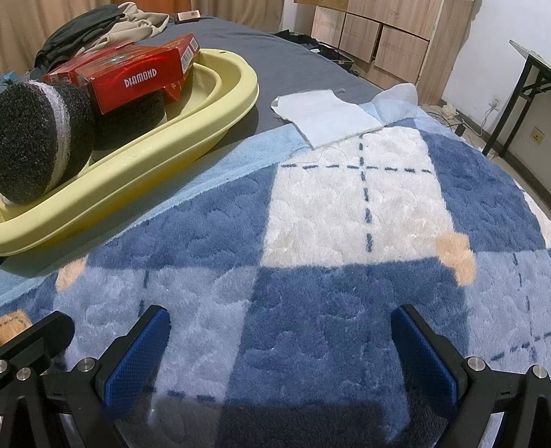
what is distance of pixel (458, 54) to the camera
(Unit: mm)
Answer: Maybe 1163 mm.
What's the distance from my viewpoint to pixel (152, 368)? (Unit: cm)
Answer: 8.4 cm, roughly.
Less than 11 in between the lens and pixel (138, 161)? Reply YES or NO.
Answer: YES
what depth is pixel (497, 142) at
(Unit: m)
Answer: About 1.174 m from the camera.
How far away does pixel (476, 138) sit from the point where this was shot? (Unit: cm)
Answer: Roughly 122.7 cm.
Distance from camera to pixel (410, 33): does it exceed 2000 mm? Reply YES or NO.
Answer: NO
